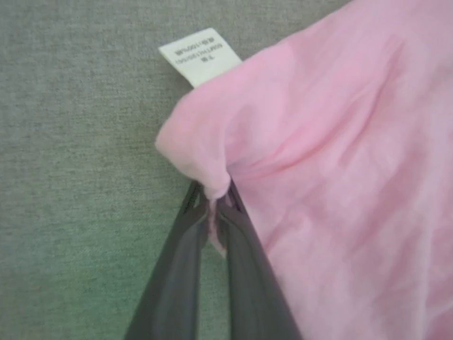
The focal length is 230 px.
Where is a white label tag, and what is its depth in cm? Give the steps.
Pixel: (201, 55)
Edges: (189, 35), (212, 78)
Size in pixels = sqrt((212 - 189)**2 + (78 - 35)**2) = 49 px
Physical size ~ 2.3 cm
Depth = focal length * physical size / size in pixels = 230 * 2.3 / 49 = 10.8 cm
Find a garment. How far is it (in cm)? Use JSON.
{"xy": [350, 126], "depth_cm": 11.7}
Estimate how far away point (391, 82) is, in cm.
12.1
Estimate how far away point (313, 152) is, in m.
0.113
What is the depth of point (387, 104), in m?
0.120
